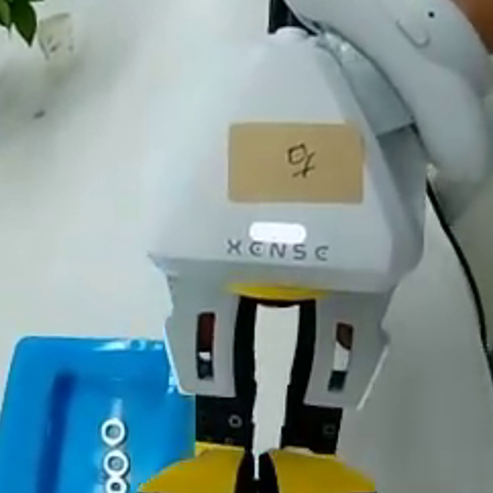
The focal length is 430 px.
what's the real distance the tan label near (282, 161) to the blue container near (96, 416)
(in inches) Between the tan label near (282, 161) and the blue container near (96, 416), the distance is 10.6 inches.
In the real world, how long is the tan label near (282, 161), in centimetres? The real-world length of the tan label near (282, 161) comes to approximately 2.6 centimetres.
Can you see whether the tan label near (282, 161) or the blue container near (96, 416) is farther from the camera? As for the tan label near (282, 161) and the blue container near (96, 416), the farther away is the blue container.
